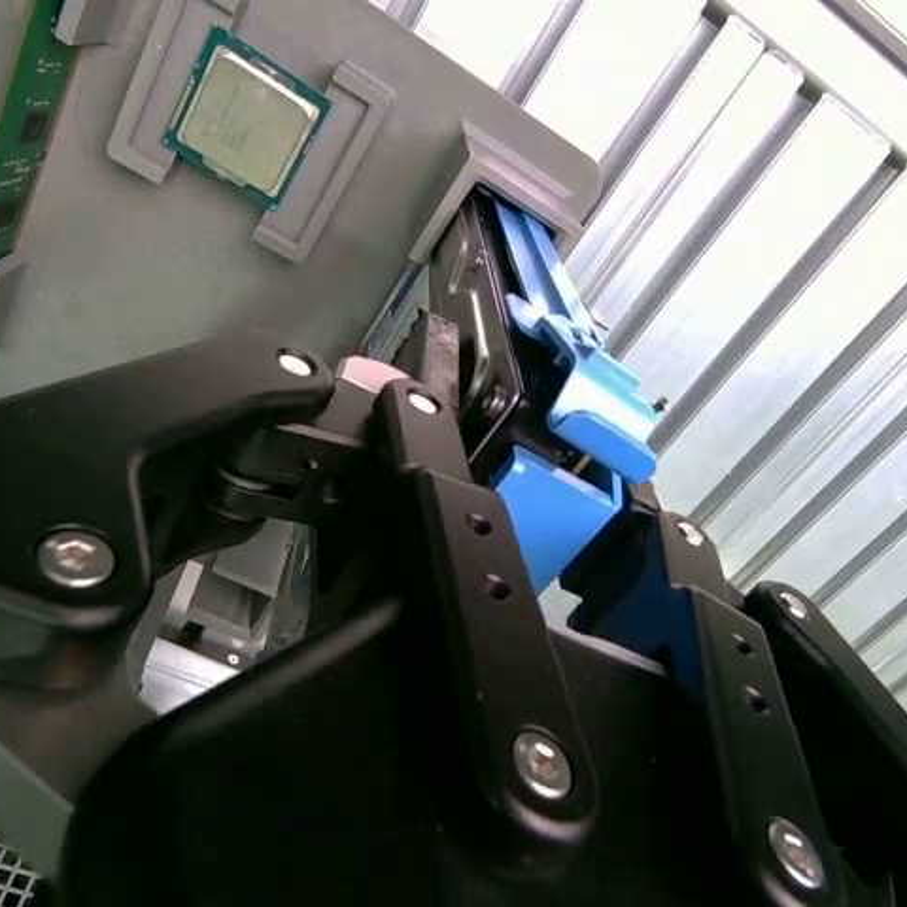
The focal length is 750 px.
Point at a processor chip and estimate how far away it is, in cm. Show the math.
Position in the image: (246, 121)
Edge pixels: (212, 172), (275, 67)
Apparent span = sqrt((275 - 212)^2 + (172 - 67)^2) = 122 px
Actual span: about 3.6 cm
Depth = focal length * actual span / apparent span = 750 * 3.6 / 122 = 22.1 cm
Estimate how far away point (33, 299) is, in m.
0.253
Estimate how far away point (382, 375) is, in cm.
13.3
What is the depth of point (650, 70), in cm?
22.9
